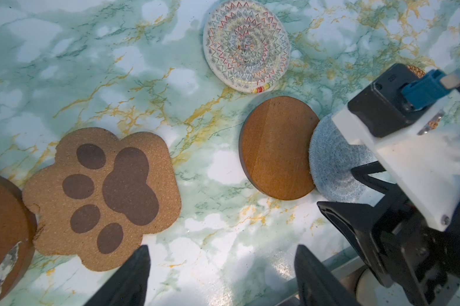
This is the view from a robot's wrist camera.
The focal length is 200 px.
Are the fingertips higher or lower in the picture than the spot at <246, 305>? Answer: higher
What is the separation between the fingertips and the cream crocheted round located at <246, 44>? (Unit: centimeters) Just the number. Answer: 21
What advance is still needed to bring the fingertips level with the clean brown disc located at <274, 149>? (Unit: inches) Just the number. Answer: 5
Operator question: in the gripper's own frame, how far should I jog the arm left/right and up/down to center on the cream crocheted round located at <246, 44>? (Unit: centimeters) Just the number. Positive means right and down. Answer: (3, -8)
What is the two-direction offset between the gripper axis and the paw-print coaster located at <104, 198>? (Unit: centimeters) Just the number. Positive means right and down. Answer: (-10, 3)
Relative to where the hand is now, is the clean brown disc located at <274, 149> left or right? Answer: right
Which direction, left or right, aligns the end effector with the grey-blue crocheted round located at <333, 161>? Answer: right
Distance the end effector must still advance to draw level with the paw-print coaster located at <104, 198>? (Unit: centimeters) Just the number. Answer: 8
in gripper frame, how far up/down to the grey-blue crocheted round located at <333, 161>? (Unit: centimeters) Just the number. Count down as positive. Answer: 3
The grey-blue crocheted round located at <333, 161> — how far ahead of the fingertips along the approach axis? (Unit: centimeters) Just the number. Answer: 13
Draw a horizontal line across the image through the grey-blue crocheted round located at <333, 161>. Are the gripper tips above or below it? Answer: below
